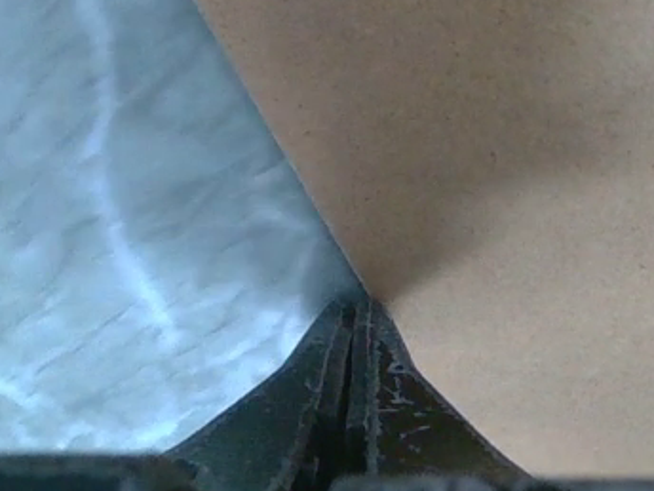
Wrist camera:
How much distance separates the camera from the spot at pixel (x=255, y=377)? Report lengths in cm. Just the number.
16.2
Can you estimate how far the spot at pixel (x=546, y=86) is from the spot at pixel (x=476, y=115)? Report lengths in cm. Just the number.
1.1
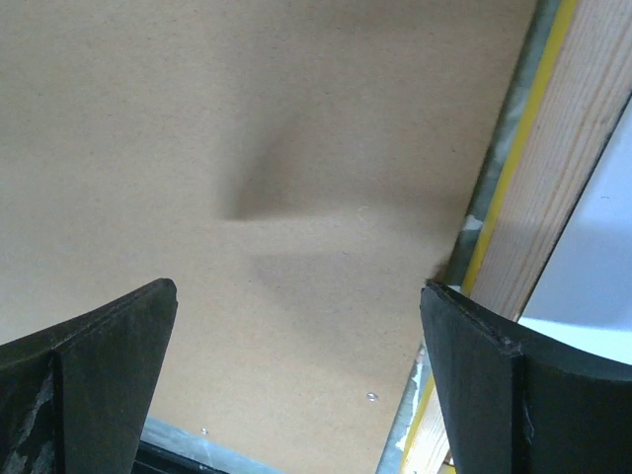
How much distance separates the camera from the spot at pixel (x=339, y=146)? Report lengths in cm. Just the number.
13.8
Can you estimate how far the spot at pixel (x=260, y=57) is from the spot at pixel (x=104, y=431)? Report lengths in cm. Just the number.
10.8
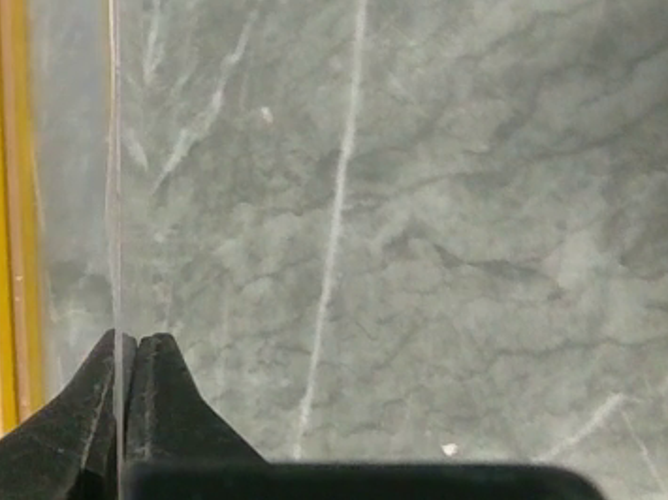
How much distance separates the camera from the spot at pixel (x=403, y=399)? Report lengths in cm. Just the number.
21.9
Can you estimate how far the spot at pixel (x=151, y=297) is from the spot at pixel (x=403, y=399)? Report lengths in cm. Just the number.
11.9
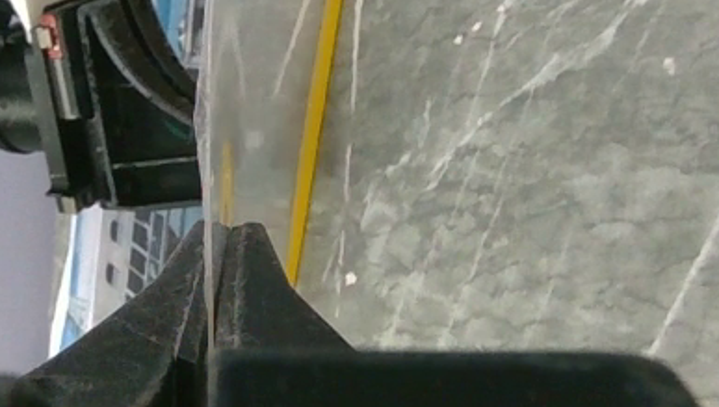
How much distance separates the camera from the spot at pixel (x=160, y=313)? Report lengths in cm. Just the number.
9.6
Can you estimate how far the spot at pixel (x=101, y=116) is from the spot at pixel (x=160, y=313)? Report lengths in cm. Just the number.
29.6
